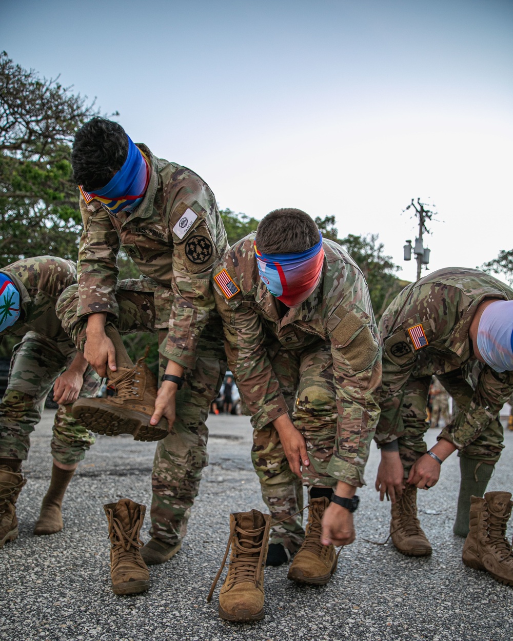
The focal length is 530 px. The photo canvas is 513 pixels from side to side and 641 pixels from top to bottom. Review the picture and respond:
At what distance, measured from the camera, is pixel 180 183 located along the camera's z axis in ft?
8.34

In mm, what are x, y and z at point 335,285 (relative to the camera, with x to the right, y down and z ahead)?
(346, -152, 2330)

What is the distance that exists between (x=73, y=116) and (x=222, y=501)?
10335mm

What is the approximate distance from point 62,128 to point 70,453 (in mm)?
10268

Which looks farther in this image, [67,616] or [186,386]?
[186,386]

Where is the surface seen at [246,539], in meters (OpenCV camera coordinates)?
(-0.04, 0.85, 2.06)

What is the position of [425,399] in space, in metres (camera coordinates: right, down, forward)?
(0.96, 0.45, 3.00)

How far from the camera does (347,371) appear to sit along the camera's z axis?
7.35 ft

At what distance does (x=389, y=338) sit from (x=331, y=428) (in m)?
0.61

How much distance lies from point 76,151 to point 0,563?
1.82 m

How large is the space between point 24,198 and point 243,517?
467 inches

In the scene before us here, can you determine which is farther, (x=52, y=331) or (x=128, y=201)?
(x=52, y=331)

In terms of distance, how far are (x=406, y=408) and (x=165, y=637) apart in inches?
68.8

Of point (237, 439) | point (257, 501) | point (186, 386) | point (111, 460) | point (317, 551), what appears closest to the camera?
point (317, 551)

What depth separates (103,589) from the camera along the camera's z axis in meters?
2.08

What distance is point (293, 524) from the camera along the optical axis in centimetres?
250

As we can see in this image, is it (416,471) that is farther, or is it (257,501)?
(257,501)

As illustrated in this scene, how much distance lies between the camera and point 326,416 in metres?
2.35

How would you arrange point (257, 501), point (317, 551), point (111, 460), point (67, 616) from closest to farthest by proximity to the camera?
point (67, 616) → point (317, 551) → point (257, 501) → point (111, 460)

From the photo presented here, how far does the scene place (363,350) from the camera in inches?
87.4

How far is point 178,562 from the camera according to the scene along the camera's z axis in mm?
2498

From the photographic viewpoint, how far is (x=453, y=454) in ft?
23.8

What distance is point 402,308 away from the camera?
9.24 ft
